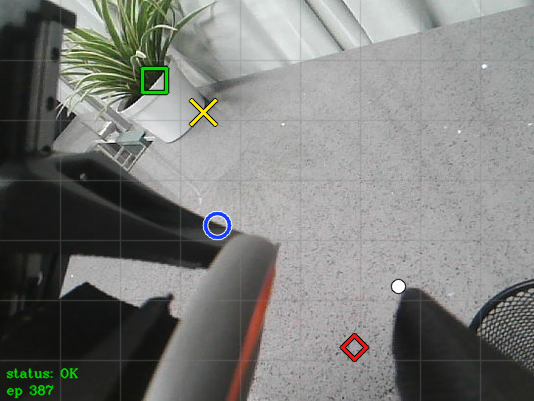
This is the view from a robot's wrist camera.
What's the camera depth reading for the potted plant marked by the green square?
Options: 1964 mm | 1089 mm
1089 mm
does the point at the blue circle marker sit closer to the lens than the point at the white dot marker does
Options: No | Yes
Yes
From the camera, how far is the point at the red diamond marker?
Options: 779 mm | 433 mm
433 mm
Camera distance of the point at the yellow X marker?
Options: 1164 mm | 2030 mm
1164 mm
